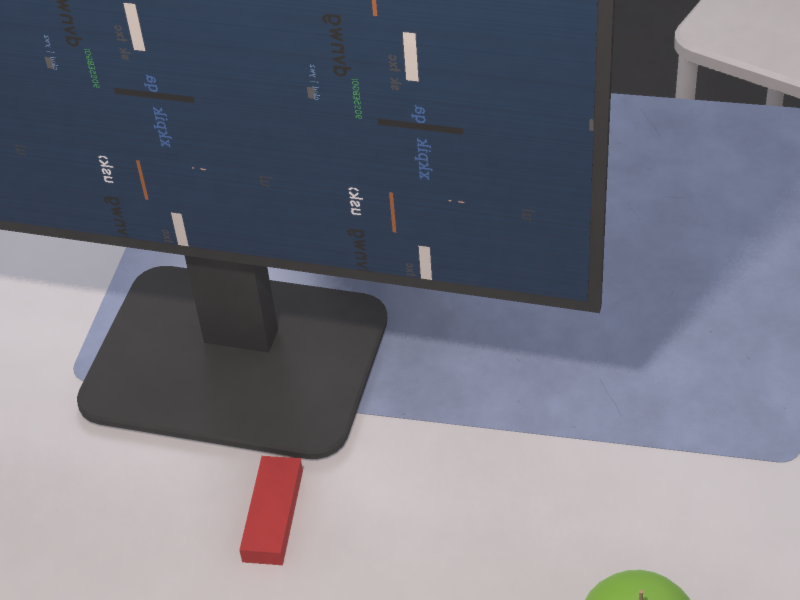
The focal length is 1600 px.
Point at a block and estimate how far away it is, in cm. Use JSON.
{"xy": [271, 510], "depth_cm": 116.0}
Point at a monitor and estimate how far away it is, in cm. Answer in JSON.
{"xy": [301, 182], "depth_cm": 111.0}
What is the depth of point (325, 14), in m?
0.997
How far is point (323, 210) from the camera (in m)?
1.125
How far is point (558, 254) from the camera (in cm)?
109.8
